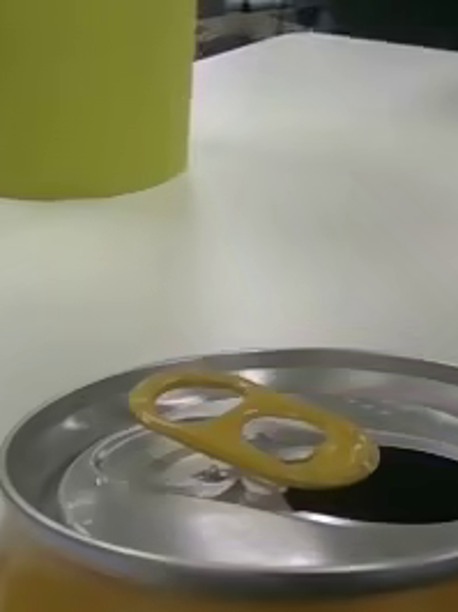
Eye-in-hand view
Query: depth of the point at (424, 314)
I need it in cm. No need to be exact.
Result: 43cm
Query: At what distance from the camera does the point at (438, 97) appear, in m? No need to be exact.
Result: 0.83m
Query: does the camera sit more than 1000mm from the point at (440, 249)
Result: no
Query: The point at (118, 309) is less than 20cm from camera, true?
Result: no
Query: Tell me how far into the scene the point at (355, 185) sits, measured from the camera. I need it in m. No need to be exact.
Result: 0.60m
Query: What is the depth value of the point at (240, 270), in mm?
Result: 479mm
